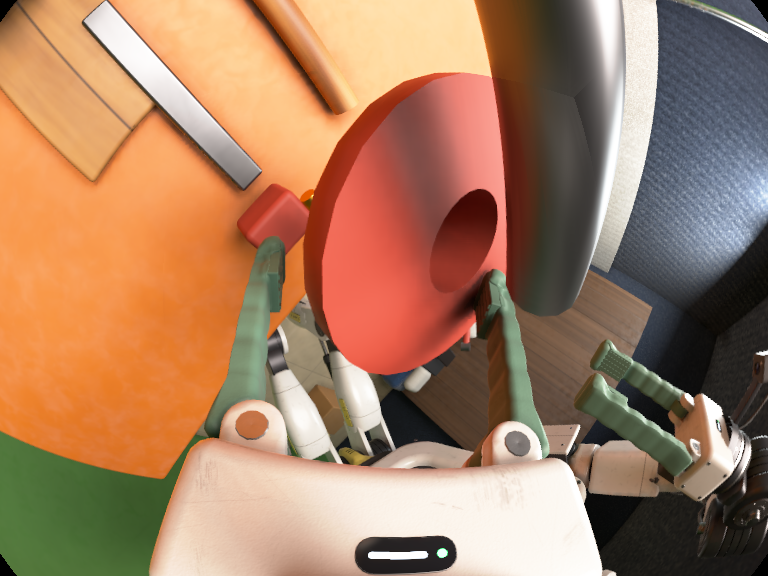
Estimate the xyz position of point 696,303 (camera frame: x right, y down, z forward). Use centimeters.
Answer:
(267.9, 13.3, 132.5)

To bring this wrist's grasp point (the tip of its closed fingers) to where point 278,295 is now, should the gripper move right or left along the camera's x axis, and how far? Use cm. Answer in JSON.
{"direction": "left", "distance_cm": 5.5}

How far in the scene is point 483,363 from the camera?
2.00m

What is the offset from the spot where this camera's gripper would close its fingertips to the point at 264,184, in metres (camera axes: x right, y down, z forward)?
(-0.149, -0.119, 0.135)

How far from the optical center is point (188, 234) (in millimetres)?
275

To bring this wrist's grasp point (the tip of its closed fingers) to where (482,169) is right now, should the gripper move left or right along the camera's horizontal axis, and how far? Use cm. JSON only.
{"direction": "right", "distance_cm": 4.7}

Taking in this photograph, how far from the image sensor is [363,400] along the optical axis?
2.466 feet

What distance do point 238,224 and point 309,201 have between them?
0.370 ft

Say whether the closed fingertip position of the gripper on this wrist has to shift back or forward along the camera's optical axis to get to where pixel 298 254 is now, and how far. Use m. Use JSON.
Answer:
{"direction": "forward", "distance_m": 0.219}

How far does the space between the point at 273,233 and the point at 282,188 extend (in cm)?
5.0

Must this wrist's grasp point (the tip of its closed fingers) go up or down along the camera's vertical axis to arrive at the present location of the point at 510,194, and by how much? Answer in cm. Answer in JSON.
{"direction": "up", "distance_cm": 1.9}

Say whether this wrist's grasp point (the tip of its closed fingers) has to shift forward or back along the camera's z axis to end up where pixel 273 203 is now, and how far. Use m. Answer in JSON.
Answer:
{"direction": "forward", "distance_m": 0.088}

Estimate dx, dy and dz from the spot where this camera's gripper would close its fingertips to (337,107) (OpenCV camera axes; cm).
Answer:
(-5.7, -21.2, 11.6)

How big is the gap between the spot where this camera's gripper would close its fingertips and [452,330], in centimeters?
5.9

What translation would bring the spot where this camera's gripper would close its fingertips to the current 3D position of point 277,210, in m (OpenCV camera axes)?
(-0.109, -0.070, 0.089)

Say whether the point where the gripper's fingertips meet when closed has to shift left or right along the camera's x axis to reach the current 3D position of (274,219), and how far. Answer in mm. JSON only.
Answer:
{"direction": "left", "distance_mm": 113}

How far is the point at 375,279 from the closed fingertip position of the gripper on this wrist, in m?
0.07

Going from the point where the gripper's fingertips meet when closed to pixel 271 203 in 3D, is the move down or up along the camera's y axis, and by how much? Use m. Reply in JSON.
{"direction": "up", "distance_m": 0.078}

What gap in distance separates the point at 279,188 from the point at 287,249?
68 mm

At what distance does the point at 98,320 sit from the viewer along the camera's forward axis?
223mm
